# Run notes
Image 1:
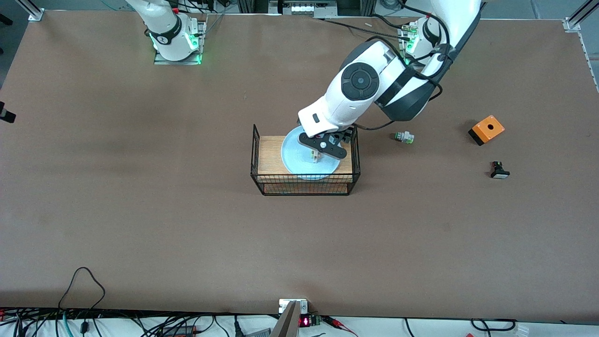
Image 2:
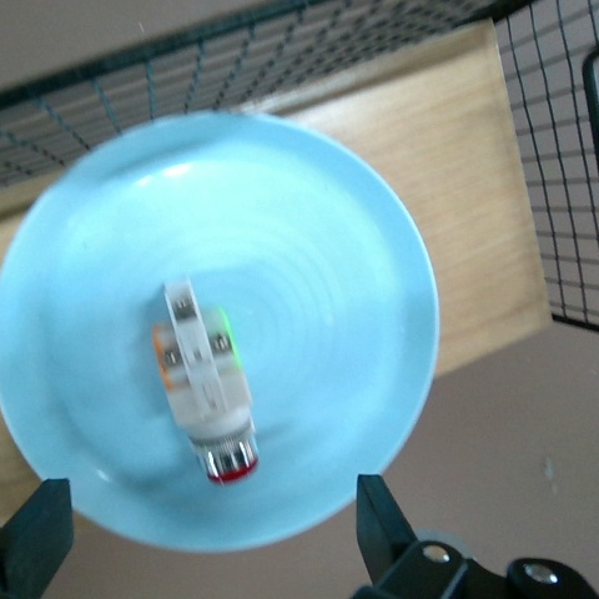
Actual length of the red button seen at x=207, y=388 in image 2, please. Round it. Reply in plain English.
3 in, roughly.

